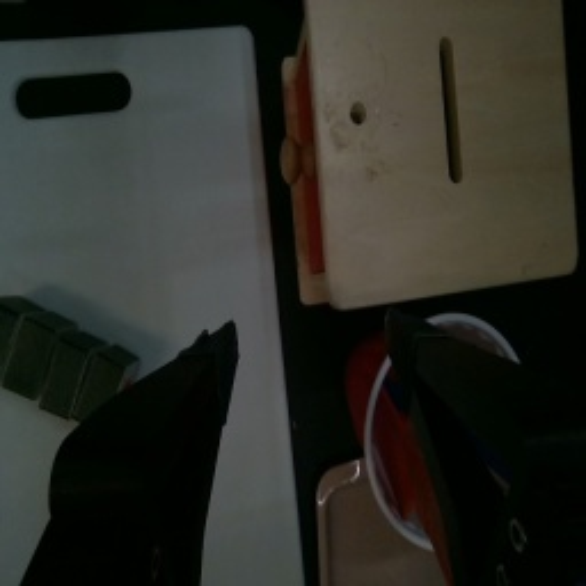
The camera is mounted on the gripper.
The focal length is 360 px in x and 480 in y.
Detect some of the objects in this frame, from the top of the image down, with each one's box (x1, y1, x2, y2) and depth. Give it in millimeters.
- white cutting board: [0, 27, 302, 586]; 261 mm
- dark green block: [0, 295, 43, 380]; 220 mm
- dark green block: [2, 311, 76, 398]; 219 mm
- dark green block: [41, 332, 108, 419]; 222 mm
- red object: [346, 334, 414, 520]; 197 mm
- dark green block: [73, 346, 140, 421]; 224 mm
- beige tray: [316, 460, 444, 586]; 285 mm

